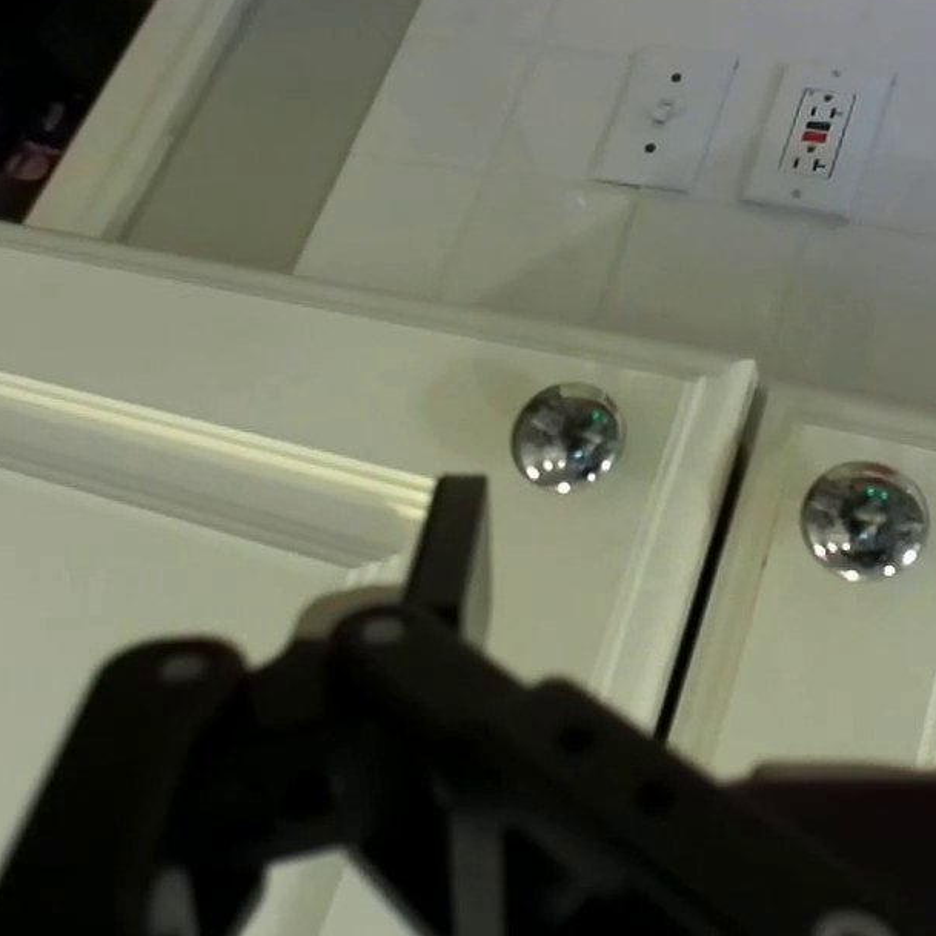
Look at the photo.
The round shiny metal knob near column 864, row 512 is roughly 0.032 m across.
